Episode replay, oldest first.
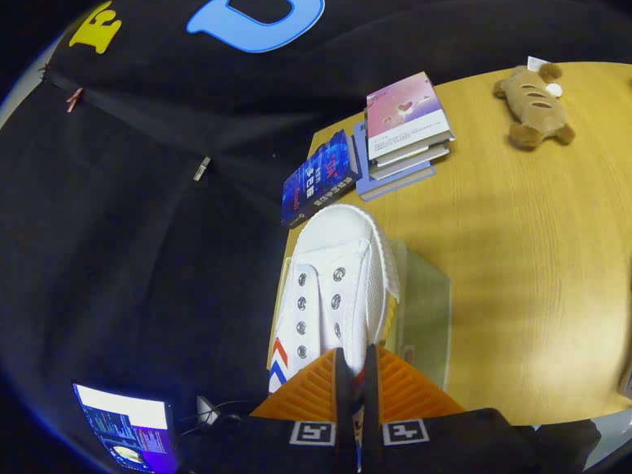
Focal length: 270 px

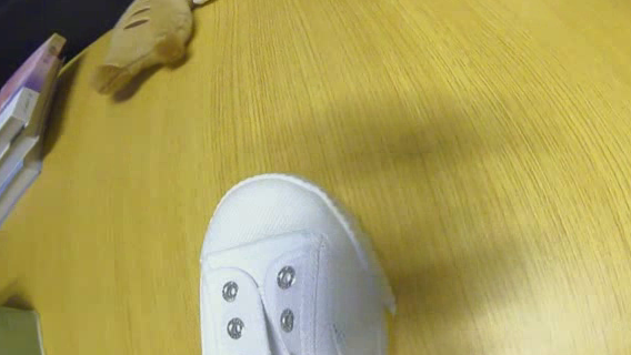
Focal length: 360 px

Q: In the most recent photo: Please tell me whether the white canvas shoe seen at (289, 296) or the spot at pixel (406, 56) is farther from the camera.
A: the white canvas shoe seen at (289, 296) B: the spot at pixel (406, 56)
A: B
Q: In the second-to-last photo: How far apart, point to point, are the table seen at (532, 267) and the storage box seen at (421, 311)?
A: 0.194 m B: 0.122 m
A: A
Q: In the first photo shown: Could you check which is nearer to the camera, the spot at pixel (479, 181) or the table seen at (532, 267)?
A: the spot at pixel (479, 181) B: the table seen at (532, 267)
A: B
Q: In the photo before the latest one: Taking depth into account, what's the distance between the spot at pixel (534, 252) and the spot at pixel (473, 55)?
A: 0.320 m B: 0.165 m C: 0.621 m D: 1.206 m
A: C
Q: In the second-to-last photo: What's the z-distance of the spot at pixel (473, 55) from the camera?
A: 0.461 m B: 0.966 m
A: A
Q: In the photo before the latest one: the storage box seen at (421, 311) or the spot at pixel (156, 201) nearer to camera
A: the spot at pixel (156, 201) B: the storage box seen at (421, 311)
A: B
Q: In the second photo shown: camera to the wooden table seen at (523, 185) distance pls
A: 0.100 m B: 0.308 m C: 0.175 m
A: C
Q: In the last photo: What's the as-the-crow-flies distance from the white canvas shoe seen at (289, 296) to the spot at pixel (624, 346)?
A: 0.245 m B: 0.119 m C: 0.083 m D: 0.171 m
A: D
